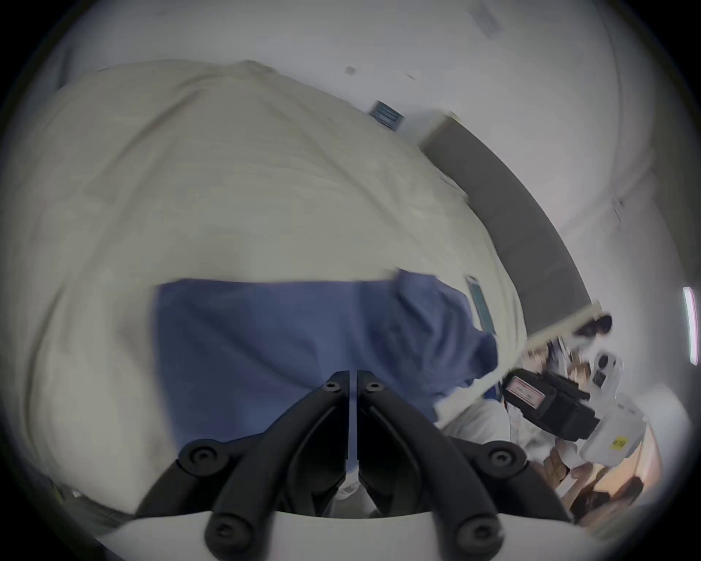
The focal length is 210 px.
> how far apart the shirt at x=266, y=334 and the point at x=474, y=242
68.2cm
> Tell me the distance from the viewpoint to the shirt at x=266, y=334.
15.8cm
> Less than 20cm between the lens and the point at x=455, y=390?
no
